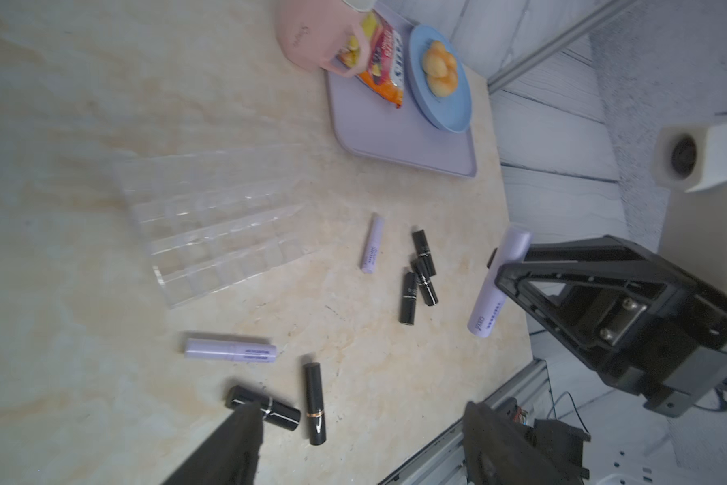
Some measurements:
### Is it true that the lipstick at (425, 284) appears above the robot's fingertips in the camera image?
Yes.

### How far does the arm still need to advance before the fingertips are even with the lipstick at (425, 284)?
31.0 cm.

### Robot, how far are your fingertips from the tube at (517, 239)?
13.1 cm.

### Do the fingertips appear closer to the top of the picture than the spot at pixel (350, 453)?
Yes.

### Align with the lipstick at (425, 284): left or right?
Right.

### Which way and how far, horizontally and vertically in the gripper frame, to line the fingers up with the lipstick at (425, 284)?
Right 11.4 cm, then down 14.9 cm.

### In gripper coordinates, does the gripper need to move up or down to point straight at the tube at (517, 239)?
Up.

